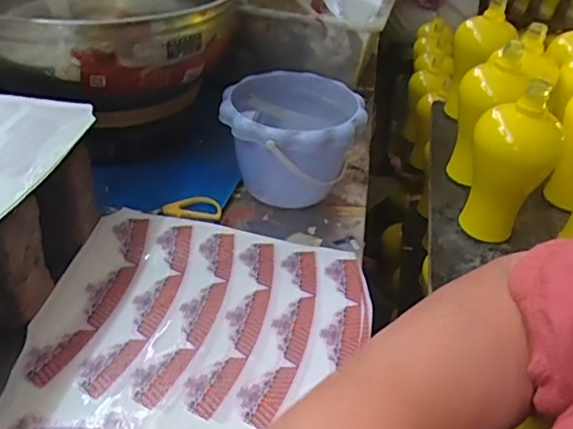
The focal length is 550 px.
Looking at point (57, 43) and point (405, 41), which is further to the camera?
point (405, 41)

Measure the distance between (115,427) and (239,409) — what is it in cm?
9.1

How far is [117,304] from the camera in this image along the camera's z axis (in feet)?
1.659

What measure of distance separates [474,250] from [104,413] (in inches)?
19.80

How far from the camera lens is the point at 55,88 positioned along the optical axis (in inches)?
21.70

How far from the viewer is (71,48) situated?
51.7 cm

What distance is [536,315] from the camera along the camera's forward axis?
293 mm

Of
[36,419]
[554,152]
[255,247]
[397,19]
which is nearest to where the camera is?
[36,419]

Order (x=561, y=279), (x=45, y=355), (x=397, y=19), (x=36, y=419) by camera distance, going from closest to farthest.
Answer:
(x=561, y=279)
(x=36, y=419)
(x=45, y=355)
(x=397, y=19)

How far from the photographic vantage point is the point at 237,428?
1.335ft

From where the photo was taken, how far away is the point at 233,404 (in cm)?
42.6

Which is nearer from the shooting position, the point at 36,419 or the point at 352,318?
the point at 36,419

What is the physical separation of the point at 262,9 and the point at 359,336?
47.4 cm

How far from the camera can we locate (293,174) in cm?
56.9

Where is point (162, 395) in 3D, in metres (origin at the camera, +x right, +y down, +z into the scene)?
(-0.096, 0.139, 0.427)

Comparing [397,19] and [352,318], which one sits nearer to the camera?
[352,318]

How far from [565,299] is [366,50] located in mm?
598

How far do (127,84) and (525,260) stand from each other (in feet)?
1.353

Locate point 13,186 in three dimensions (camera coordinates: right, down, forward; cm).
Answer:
(-20.1, -2.1, 40.7)

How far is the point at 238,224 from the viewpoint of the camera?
0.605 m

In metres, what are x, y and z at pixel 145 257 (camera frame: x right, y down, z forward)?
(-0.141, 0.043, 0.553)

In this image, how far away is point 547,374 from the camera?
0.295 m
